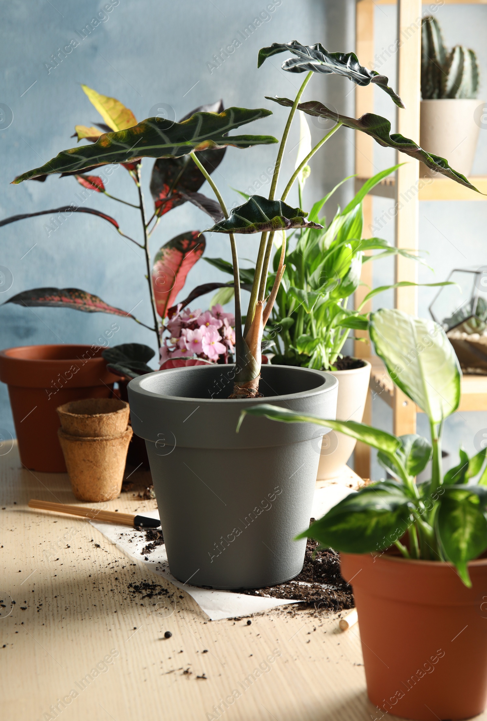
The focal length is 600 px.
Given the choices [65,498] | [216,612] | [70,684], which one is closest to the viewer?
[70,684]

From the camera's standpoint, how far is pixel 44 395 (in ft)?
3.29

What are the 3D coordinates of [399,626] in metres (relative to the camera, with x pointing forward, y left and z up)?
(0.42, -0.11, -0.18)

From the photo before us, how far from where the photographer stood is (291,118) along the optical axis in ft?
2.01

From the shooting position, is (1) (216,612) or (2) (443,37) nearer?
(1) (216,612)

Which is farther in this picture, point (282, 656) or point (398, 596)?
point (282, 656)

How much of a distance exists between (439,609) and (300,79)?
1320mm

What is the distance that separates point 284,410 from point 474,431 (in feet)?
4.40

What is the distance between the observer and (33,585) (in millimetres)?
666

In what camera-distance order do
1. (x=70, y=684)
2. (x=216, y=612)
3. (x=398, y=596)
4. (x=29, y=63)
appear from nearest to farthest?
1. (x=398, y=596)
2. (x=70, y=684)
3. (x=216, y=612)
4. (x=29, y=63)

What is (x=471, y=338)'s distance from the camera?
129 cm

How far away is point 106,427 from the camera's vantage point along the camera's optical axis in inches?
35.2

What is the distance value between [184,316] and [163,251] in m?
0.15

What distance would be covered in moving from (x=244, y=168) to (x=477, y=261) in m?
0.65

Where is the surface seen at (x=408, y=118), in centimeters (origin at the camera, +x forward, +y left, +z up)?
(115, -32, 46)

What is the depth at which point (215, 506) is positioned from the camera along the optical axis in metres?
0.60

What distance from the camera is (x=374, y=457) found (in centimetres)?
163

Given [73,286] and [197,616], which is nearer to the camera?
[197,616]

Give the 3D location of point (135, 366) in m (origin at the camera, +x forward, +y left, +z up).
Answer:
(0.98, 0.17, -0.01)

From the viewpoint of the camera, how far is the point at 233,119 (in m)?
0.60

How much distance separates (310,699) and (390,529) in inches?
7.2

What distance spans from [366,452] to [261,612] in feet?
3.10

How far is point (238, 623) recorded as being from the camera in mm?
579
